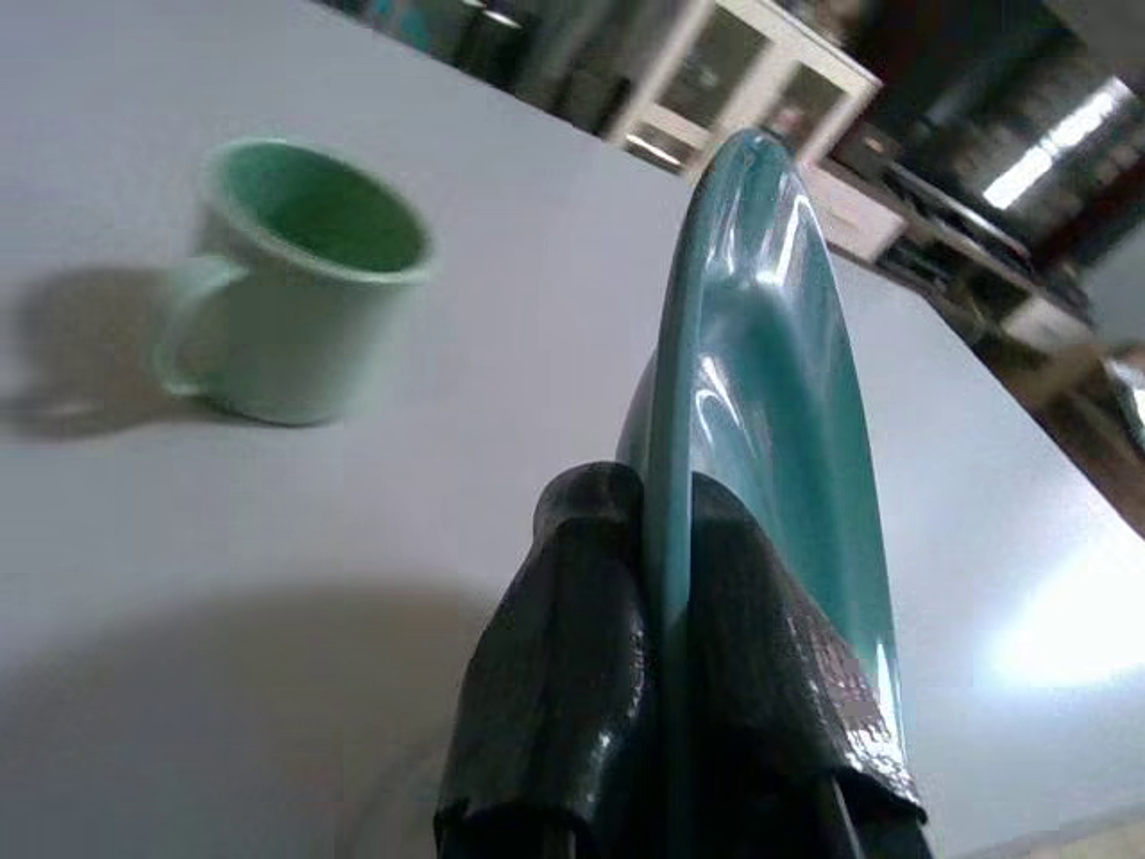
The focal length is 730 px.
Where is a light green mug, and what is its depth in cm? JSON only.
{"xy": [303, 283], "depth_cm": 23.6}
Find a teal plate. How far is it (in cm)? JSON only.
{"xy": [761, 357], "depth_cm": 20.0}
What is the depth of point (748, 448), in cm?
20.4
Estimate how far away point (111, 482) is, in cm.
22.5
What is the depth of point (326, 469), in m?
0.271
